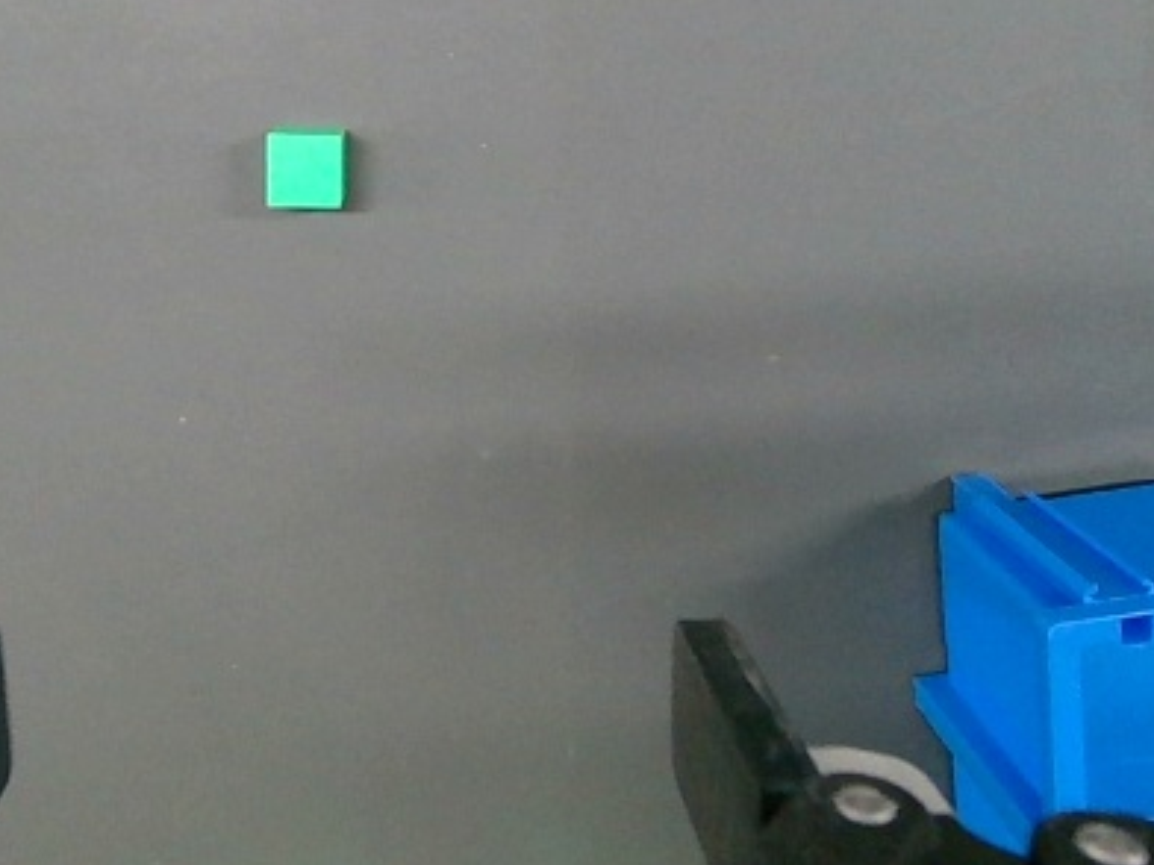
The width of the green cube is 4.3 cm.
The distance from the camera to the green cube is 54.8 cm.
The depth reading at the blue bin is 61.9 cm.
